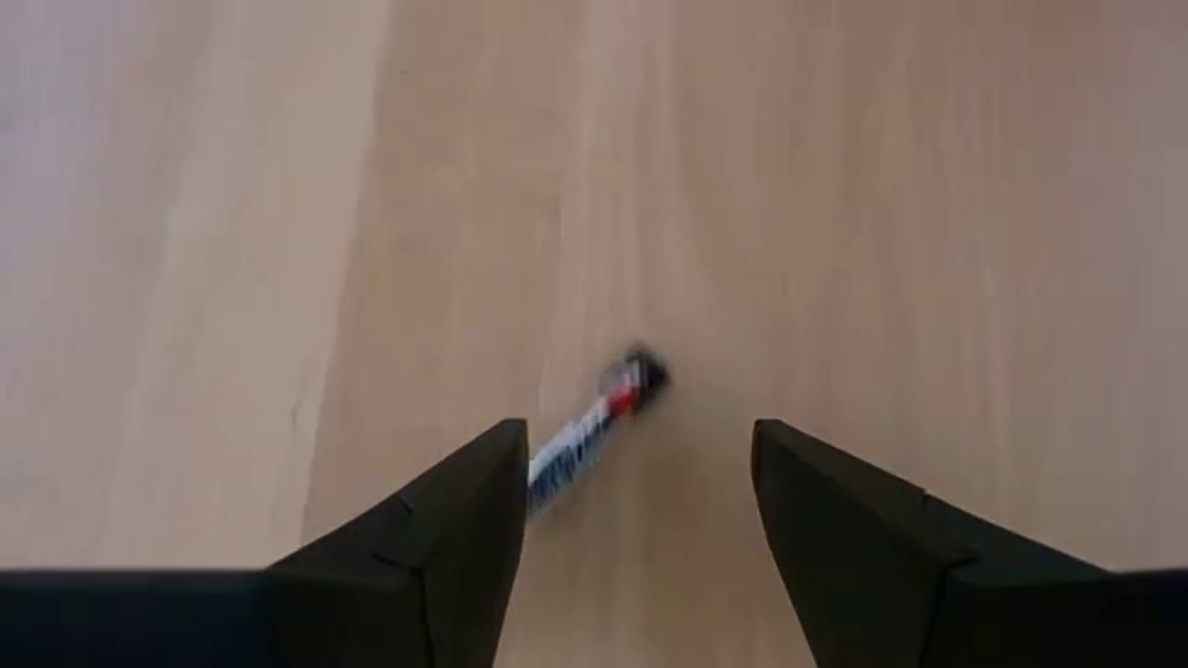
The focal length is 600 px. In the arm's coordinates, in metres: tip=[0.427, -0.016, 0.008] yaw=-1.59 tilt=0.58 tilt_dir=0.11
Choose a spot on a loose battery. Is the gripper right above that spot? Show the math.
Loose battery: at (591, 431)
Going straight down, the gripper lands at: (654, 450)
Gap right in the picture ≈ -0.014 m
Gap up in the picture ≈ 0.004 m
Picture right, in the arm's axes = (cos(yaw), sin(yaw)) = (cos(-1.59), sin(-1.59)) = (-0.019, -1.000)
Picture up, in the arm's axes = (-sin(yaw), cos(yaw)) = (1.000, -0.019)
Move = gap right × picture right + gap up × picture up = -0.014 × (-0.019, -1.000) + 0.004 × (1.000, -0.019) = (0.004, 0.014) m
New position = tip + move = (0.427, -0.016) + (0.004, 0.014) = (0.431, -0.002) m
Length of the move = √(0.004² + 0.014²) = 0.015 m
Lined up (within 0.02 m)? 0.015 < 0.02, so yes
